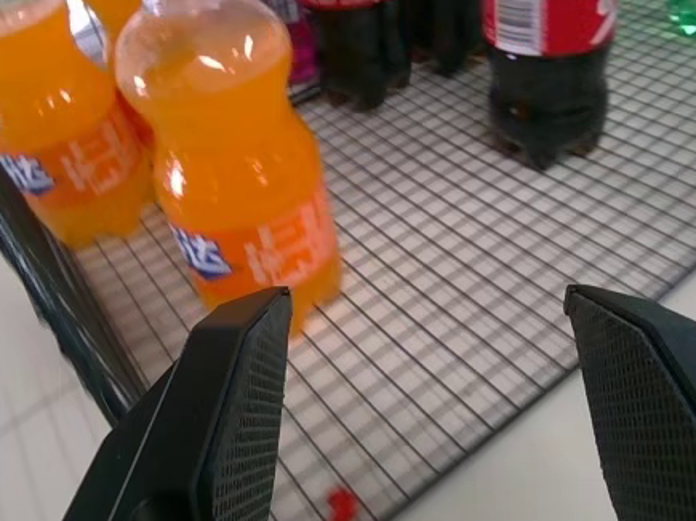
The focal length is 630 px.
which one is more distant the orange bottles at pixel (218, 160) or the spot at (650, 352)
orange bottles at pixel (218, 160)
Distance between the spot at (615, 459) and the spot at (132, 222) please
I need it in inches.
11.6
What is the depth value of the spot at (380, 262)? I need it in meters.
0.289
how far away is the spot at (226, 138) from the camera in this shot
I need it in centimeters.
20.7
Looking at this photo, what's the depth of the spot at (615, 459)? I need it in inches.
3.4
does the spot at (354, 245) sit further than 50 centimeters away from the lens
no
